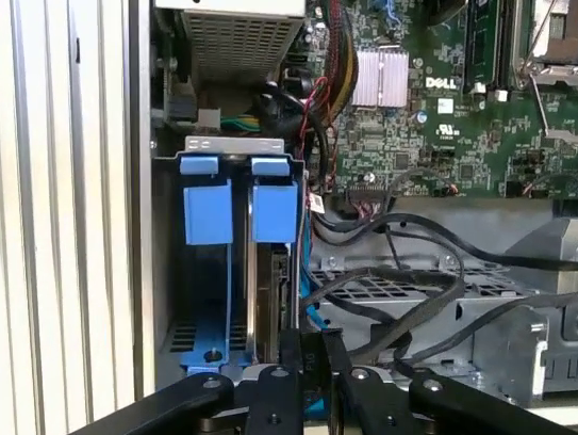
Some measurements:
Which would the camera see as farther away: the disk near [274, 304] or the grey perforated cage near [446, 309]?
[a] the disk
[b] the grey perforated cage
b

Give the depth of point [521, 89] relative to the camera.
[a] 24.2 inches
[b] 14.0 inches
b

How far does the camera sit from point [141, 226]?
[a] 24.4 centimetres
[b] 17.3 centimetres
b

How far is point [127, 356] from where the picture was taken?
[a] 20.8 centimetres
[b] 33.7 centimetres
b

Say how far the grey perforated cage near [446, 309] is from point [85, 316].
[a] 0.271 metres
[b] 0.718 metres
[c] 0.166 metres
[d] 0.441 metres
a

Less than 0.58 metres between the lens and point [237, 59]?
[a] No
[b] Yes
b

